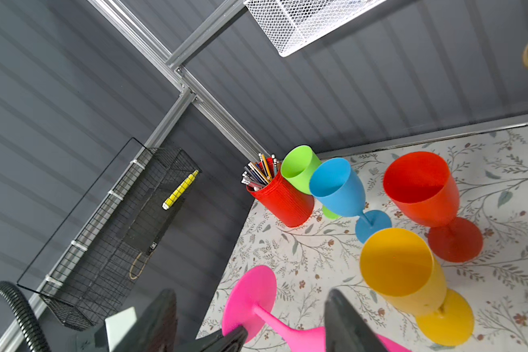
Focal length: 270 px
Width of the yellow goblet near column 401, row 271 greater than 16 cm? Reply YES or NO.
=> NO.
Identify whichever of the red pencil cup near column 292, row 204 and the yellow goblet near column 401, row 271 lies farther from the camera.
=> red pencil cup
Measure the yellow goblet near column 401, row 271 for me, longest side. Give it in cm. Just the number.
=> 18.3
